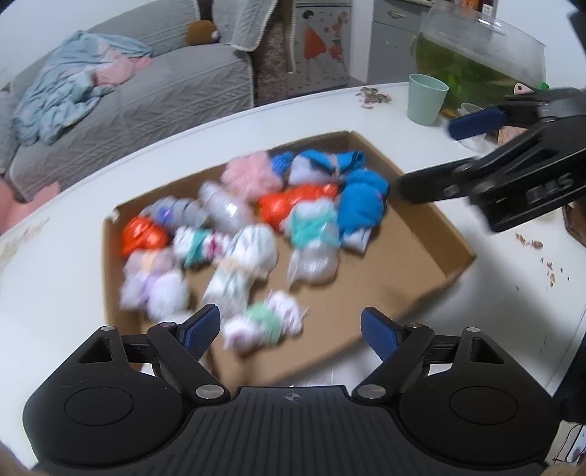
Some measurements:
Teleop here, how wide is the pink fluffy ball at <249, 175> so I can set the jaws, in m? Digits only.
0.052
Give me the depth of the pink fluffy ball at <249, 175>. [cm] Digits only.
27.9
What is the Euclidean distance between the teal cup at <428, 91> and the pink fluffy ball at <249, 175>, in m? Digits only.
0.351
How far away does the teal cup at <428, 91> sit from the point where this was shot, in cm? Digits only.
37.0
